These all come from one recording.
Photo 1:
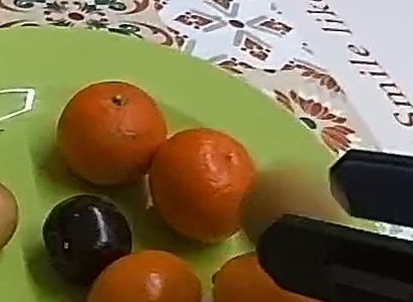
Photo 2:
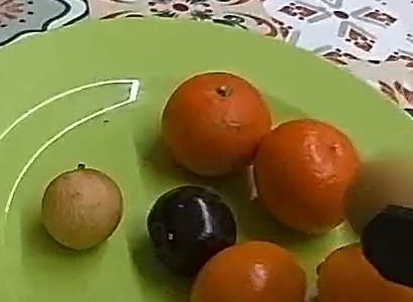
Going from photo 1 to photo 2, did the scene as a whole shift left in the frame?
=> no
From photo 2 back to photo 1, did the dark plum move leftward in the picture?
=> yes
